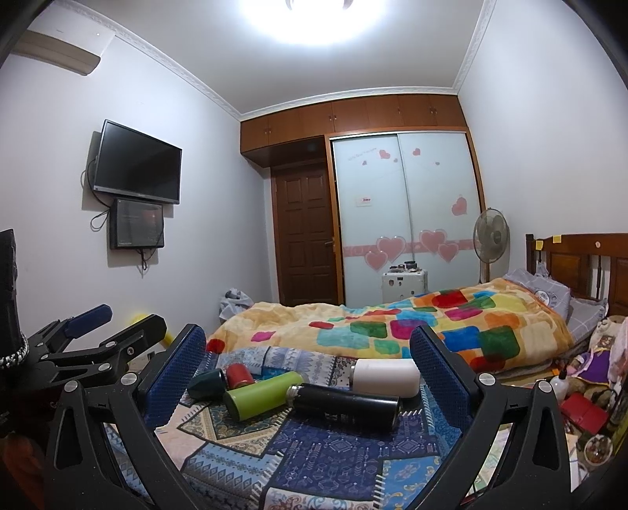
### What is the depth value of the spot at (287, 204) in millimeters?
3132mm

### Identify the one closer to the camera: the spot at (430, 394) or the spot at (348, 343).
The spot at (430, 394)

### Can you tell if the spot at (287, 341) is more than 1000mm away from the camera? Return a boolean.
False

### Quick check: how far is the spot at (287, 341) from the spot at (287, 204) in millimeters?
2547mm

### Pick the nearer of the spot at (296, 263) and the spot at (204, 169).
The spot at (204, 169)

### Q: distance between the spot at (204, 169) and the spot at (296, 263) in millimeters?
1660mm

